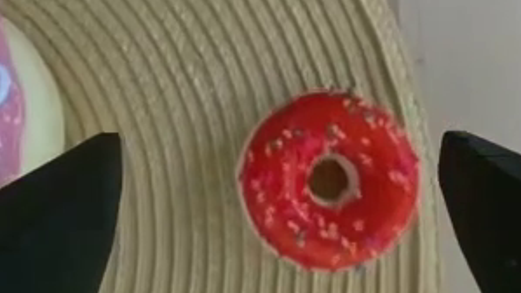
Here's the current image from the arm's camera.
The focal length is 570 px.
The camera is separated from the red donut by 15.7 centimetres.
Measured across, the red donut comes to 4.7 centimetres.
